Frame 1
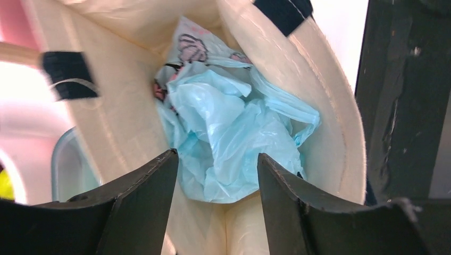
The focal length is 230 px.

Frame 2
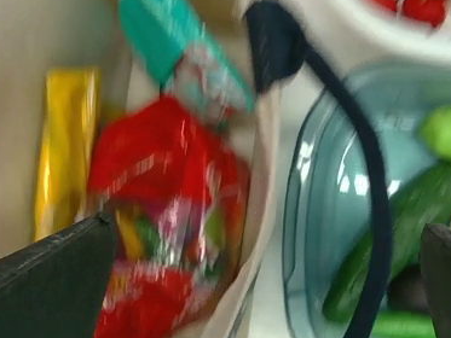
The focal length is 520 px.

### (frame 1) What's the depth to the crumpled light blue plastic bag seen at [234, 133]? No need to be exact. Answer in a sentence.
It's roughly 10 inches from the lens.

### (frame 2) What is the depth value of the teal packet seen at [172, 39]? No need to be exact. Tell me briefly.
Depth: 14 inches.

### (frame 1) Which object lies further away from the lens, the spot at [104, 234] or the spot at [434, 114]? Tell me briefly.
The spot at [434, 114], by depth.

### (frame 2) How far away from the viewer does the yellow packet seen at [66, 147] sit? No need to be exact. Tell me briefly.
14 inches from the camera.

